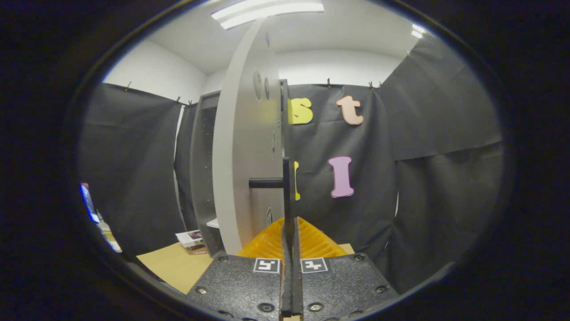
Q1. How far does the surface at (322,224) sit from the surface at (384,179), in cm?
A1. approx. 61.1 cm

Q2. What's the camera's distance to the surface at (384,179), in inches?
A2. approx. 35.8 in

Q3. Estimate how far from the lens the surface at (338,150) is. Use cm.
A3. approx. 102.8 cm

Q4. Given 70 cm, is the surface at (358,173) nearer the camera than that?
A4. nope

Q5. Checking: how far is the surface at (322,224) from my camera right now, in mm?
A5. approx. 975 mm

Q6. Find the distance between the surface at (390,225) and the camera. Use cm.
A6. approx. 83.2 cm

